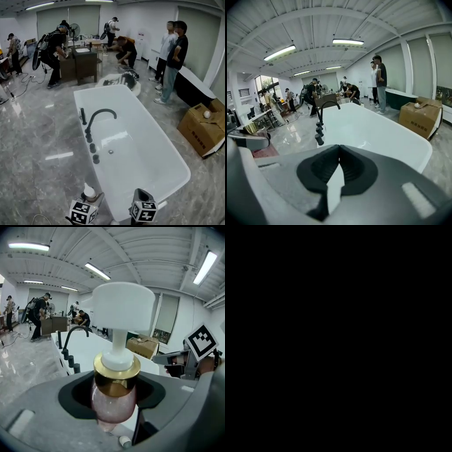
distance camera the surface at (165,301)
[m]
2.3m.
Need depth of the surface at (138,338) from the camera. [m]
2.4m.
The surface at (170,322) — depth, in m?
2.3m.
